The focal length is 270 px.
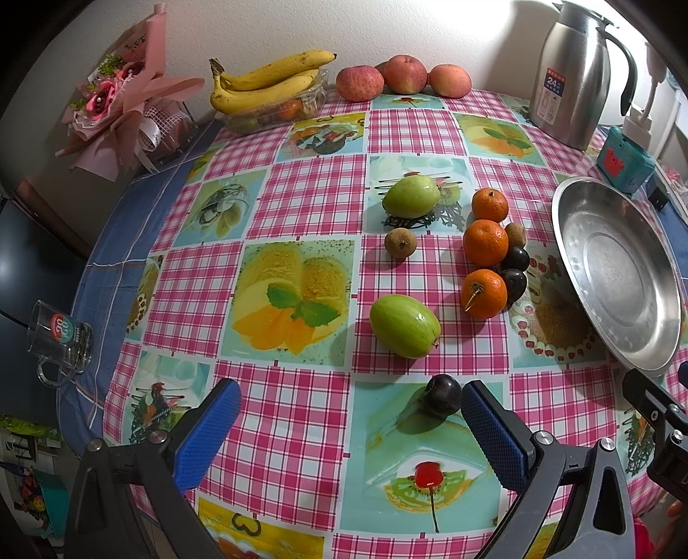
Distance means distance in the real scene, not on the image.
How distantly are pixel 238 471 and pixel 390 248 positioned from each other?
221mm

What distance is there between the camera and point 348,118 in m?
0.33

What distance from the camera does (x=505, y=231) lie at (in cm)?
18.7

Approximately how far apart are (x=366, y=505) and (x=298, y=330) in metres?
0.15

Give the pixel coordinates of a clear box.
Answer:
[309,102]

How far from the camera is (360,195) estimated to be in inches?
10.29

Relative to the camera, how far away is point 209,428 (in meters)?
0.08

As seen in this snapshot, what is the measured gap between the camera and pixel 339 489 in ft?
0.50

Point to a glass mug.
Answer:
[60,340]

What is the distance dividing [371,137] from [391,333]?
0.882 ft

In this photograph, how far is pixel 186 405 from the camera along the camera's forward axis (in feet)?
0.65

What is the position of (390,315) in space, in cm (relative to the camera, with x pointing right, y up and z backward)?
(2.7, -0.9, -17.0)

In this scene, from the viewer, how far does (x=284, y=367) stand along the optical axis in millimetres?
203

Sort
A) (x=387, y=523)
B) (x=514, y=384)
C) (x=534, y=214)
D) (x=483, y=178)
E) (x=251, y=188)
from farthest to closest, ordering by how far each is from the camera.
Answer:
(x=251, y=188) > (x=483, y=178) > (x=534, y=214) > (x=514, y=384) > (x=387, y=523)

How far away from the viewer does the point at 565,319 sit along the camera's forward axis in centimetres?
17.8

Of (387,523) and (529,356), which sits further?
(529,356)

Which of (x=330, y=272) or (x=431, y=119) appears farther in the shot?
(x=431, y=119)

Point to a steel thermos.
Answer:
(574, 73)

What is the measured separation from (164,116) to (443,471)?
60.0cm

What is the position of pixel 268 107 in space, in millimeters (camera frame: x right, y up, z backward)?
(-125, 305, -316)
